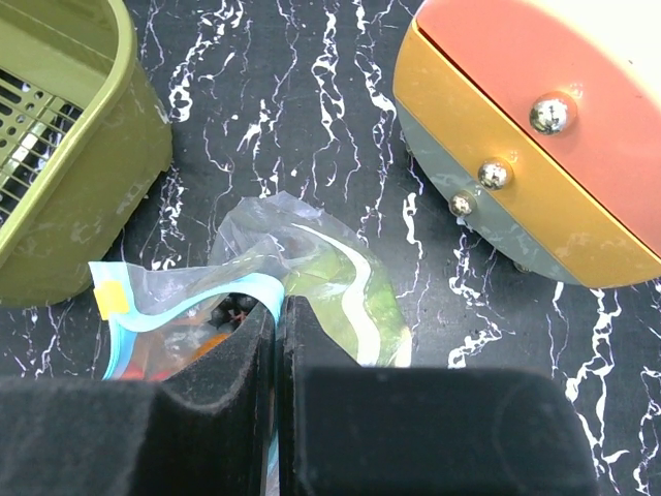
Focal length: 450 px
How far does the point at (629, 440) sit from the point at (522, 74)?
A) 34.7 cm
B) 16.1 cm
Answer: A
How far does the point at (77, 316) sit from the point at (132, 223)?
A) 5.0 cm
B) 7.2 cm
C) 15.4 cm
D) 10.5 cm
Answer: D
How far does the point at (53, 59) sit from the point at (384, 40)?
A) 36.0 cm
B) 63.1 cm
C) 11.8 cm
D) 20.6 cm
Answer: A
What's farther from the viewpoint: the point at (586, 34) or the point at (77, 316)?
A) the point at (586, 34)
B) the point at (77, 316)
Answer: B
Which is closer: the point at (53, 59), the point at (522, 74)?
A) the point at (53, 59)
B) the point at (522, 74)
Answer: B
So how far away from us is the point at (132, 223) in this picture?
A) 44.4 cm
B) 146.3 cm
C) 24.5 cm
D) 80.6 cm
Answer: A
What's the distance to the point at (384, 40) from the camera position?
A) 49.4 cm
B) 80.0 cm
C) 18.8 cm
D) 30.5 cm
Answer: A
